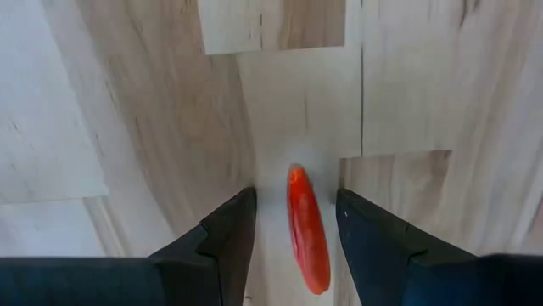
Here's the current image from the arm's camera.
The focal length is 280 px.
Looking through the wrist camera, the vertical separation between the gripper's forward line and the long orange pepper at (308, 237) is 0.4 inches down.
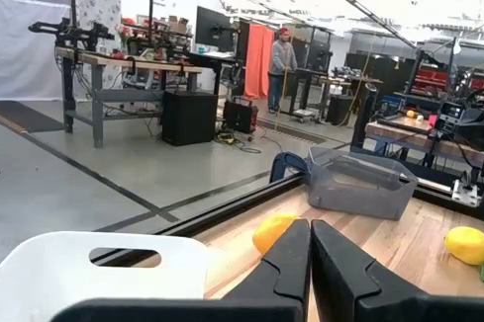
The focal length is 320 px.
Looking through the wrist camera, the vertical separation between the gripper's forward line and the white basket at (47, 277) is 4.1 inches down.
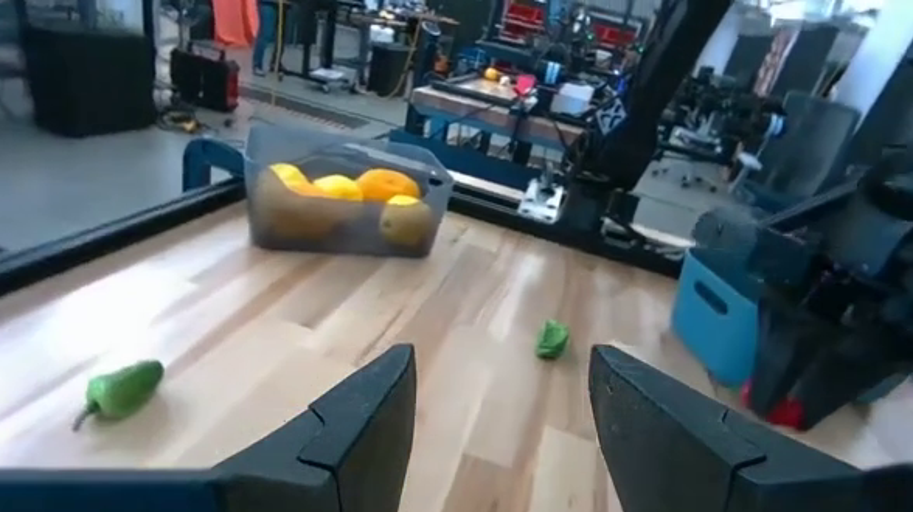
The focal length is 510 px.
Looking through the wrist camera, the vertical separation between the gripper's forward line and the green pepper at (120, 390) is 3.4 inches down.
